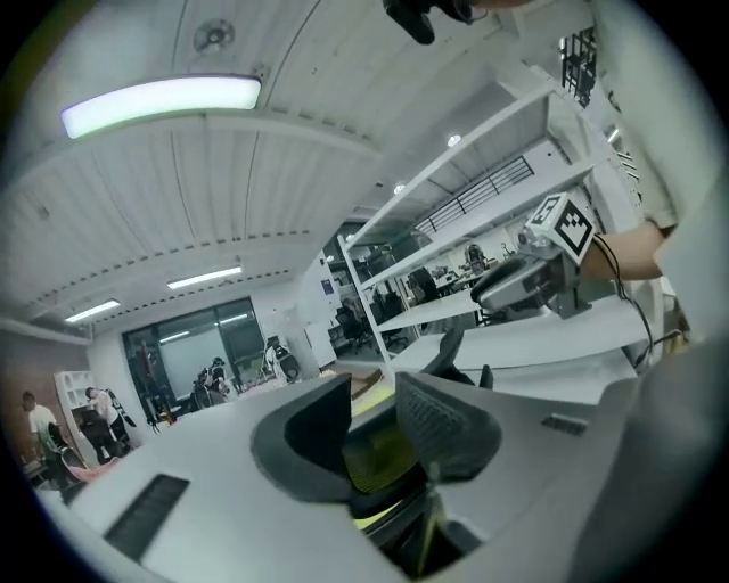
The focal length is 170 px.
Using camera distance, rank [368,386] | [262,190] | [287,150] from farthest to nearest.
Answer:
[368,386]
[262,190]
[287,150]

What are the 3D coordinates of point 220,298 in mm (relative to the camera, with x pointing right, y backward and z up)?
(-3585, -3442, -209)

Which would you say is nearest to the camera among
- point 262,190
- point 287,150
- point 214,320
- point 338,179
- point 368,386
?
point 287,150

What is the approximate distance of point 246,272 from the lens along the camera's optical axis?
11.255 ft

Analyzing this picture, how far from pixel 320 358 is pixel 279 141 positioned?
163.11 inches

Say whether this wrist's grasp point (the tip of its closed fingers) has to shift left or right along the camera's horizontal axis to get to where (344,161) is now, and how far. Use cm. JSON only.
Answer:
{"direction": "left", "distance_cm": 28.4}

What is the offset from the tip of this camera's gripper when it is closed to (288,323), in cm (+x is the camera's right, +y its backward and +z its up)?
(-190.8, -378.6, -76.0)

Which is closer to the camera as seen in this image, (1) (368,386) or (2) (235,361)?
(1) (368,386)

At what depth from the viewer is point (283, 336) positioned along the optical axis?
370.8cm

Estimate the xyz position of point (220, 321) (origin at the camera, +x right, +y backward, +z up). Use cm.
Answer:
(-361.6, -343.9, -77.3)

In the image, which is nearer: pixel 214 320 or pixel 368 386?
pixel 368 386

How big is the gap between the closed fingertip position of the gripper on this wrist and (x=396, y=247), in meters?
1.396

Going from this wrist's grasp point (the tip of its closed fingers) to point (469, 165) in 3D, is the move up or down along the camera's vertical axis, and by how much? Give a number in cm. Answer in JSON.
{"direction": "up", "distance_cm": 93.5}

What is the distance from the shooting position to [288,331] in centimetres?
383.4

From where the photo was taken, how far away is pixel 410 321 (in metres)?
1.324

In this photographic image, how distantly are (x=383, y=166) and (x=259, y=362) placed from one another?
4768mm

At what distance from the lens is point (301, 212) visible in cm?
241.7

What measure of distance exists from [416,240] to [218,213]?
7.519ft

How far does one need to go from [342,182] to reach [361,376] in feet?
10.103

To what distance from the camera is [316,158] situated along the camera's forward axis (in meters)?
1.585

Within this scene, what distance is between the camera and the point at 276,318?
149.00 inches

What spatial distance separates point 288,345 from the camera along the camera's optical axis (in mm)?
3731

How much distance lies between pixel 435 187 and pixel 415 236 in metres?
0.407

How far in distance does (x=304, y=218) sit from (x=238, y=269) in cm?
137.3

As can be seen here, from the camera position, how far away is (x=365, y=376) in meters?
2.748

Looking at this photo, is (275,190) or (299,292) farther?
(299,292)

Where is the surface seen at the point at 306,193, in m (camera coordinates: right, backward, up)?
(-0.815, -2.066, 1.315)
